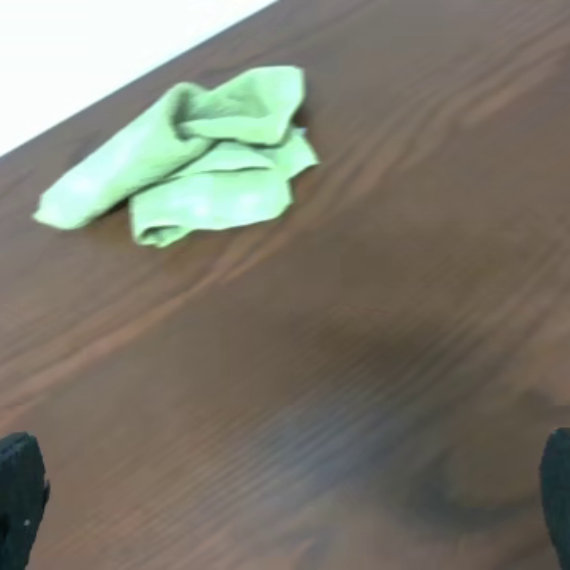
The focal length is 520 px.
**Question:** Measure how far the green cloth @ x=203, y=160 is from the gripper's fingertips. Use centimetres. Number only.
**Answer:** 36.2

